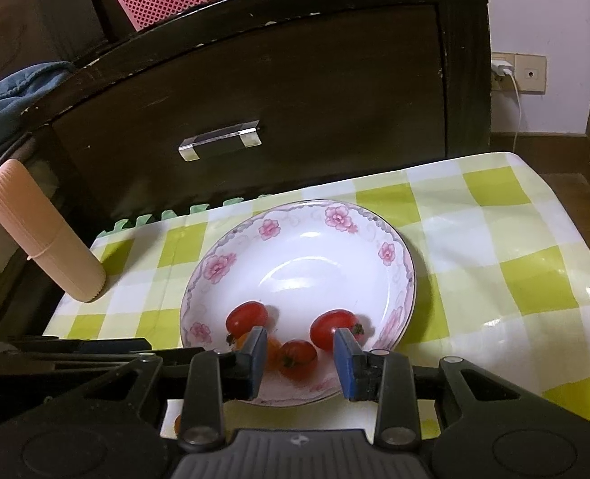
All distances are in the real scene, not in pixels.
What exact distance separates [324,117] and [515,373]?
10.73 inches

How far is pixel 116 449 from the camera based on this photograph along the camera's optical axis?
4.5cm

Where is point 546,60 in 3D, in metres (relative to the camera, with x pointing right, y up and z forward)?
(0.553, 0.408, 0.507)

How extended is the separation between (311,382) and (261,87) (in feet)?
0.843

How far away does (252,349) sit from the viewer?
10.8 cm

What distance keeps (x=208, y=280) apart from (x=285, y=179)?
146 mm

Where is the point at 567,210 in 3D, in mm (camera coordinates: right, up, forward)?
(630, 78, 590)

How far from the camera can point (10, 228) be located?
0.250 meters

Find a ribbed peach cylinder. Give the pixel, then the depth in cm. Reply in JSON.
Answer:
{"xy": [43, 233], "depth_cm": 27.4}

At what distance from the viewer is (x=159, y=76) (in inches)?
11.42

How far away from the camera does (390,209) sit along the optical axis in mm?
303

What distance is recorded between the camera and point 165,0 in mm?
416

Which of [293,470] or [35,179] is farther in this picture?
[35,179]

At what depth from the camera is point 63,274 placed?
1.007 ft

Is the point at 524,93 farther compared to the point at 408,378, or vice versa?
the point at 524,93

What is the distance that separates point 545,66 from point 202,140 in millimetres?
734

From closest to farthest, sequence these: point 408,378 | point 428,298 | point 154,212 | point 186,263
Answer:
point 408,378, point 428,298, point 186,263, point 154,212

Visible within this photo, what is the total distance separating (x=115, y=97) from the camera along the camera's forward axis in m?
0.308
